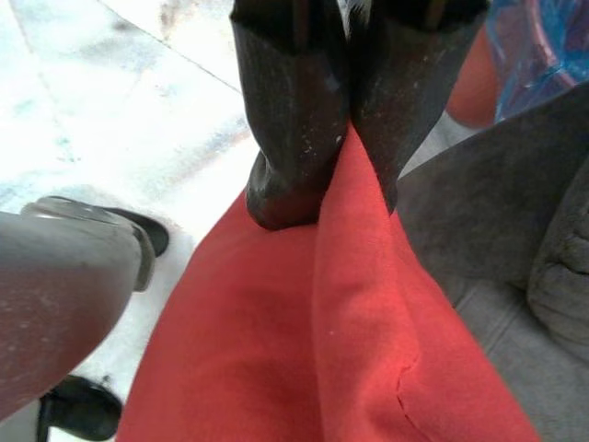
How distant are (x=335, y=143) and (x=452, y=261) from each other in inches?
14.19

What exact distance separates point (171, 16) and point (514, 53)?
0.58 meters

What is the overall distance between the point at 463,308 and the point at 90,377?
0.54 meters

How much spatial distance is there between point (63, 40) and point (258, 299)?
0.68 m

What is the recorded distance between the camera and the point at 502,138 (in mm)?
416

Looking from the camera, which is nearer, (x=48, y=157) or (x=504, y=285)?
(x=504, y=285)

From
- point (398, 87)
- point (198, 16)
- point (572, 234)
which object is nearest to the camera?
point (398, 87)

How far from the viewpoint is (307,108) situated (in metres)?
0.05

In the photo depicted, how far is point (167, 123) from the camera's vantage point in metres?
0.61

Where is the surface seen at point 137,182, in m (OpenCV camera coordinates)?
(-0.259, -0.071, 0.591)

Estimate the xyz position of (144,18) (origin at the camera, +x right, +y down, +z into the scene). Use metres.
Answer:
(-0.257, -0.353, 0.610)

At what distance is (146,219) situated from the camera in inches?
23.13

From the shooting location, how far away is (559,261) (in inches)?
10.16

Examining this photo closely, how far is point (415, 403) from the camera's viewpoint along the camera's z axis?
2.23 inches

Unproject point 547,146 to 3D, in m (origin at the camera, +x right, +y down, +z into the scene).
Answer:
(0.238, -0.075, 0.340)

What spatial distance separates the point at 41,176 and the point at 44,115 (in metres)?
0.10

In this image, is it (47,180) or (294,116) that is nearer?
(294,116)

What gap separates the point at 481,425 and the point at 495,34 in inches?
28.27

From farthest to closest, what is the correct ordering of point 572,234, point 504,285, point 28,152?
1. point 28,152
2. point 504,285
3. point 572,234

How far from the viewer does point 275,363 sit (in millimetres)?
71

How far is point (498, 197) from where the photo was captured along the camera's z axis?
367mm

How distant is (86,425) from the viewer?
20.84 inches

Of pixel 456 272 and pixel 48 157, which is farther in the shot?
pixel 48 157
